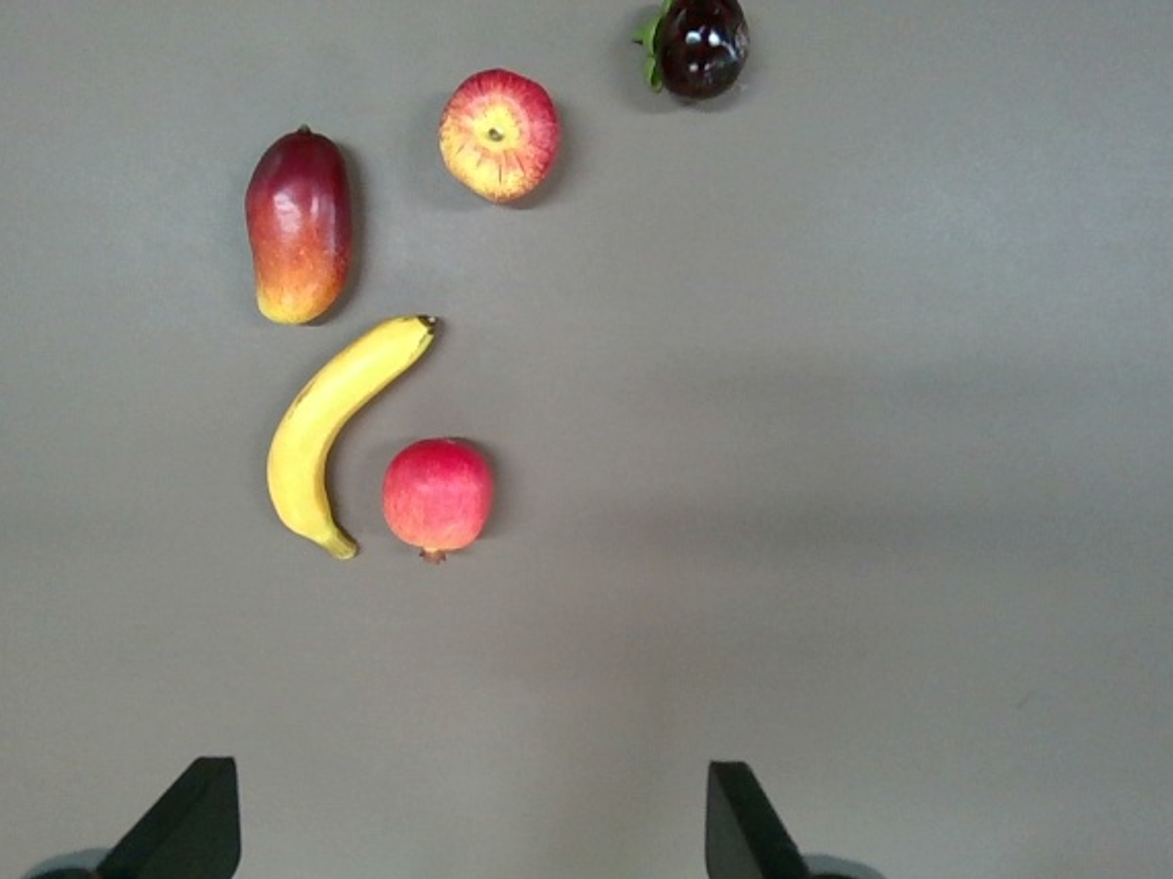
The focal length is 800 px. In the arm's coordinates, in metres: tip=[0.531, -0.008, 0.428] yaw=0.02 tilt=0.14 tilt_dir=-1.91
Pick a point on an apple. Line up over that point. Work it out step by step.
Apple: pixel (500, 132)
Spot straight below the gripper: (536, 456)
Offset right in the picture ≈ -0.016 m
Offset up in the picture ≈ 0.208 m
Picture right, in the arm's axes = (cos(yaw), sin(yaw)) = (cos(0.02), sin(0.02)) = (1.000, 0.020)
Picture up, in the arm's axes = (-sin(yaw), cos(yaw)) = (-0.020, 1.000)
Move = offset right × picture right + offset up × picture up = -0.016 × (1.000, 0.020) + 0.208 × (-0.020, 1.000) = (-0.020, 0.208) m
Target = tip + move = (0.531, -0.008) + (-0.020, 0.208) = (0.511, 0.200) m
Distance to move = √((-0.020)² + 0.208²) = 0.209 m
Lined up already (within 0.02 m)? 0.209 ≥ 0.02, so no
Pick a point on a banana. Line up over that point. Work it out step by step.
Banana: pixel (348, 380)
Spot straight below the gripper: (536, 456)
Offset right in the picture ≈ -0.127 m
Offset up in the picture ≈ 0.061 m
Picture right, in the arm's axes = (cos(yaw), sin(yaw)) = (cos(0.02), sin(0.02)) = (1.000, 0.020)
Picture up, in the arm's axes = (-sin(yaw), cos(yaw)) = (-0.020, 1.000)
Move = offset right × picture right + offset up × picture up = -0.127 × (1.000, 0.020) + 0.061 × (-0.020, 1.000) = (-0.128, 0.058) m
Target = tip + move = (0.531, -0.008) + (-0.128, 0.058) = (0.403, 0.050) m
Distance to move = √((-0.128)² + 0.058²) = 0.141 m
Lined up already (within 0.02 m)? 0.141 ≥ 0.02, so no
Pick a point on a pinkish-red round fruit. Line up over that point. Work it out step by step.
Pinkish-red round fruit: pixel (440, 477)
Spot straight below the gripper: (536, 456)
Offset right in the picture ≈ -0.062 m
Offset up in the picture ≈ -0.003 m
Picture right, in the arm's axes = (cos(yaw), sin(yaw)) = (cos(0.02), sin(0.02)) = (1.000, 0.020)
Picture up, in the arm's axes = (-sin(yaw), cos(yaw)) = (-0.020, 1.000)
Move = offset right × picture right + offset up × picture up = -0.062 × (1.000, 0.020) + (-0.003) × (-0.020, 1.000) = (-0.062, -0.004) m
Target = tip + move = (0.531, -0.008) + (-0.062, -0.004) = (0.469, -0.012) m
Distance to move = √((-0.062)² + (-0.004)²) = 0.062 m
Lined up already (within 0.02 m)? 0.062 ≥ 0.02, so no
